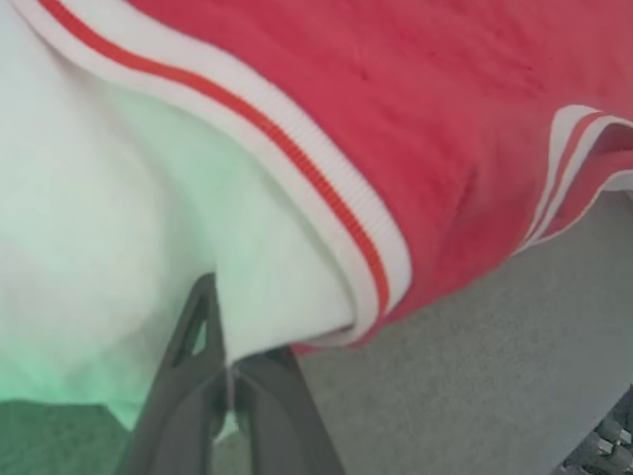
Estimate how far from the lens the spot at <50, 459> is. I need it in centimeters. about 10.5 centimeters
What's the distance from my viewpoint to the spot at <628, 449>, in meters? about 0.638 meters
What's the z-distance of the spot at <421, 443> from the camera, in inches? about 6.8 inches
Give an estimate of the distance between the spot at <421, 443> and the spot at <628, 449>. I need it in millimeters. about 590 millimeters
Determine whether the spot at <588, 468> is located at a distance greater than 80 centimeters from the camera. no
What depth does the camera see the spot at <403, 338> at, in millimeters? about 177 millimeters
